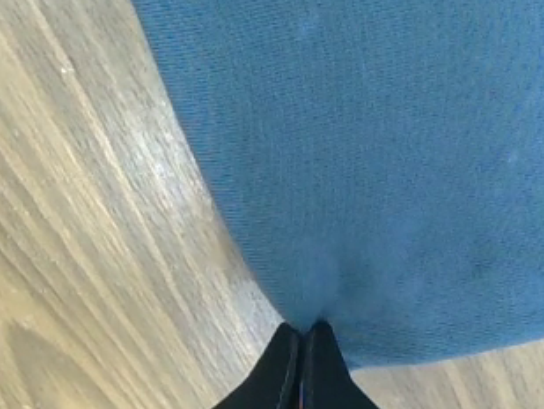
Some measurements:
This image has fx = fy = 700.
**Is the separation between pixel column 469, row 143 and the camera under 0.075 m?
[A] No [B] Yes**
A

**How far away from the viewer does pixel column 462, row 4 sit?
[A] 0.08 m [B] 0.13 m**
B

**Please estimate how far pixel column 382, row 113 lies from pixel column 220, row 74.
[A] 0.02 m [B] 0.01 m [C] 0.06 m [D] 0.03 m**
D

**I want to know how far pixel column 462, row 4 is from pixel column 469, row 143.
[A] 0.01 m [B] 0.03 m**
B

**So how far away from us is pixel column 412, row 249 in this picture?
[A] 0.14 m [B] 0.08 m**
A

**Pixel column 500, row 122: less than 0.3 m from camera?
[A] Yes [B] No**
A

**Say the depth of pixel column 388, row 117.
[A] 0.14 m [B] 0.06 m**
A

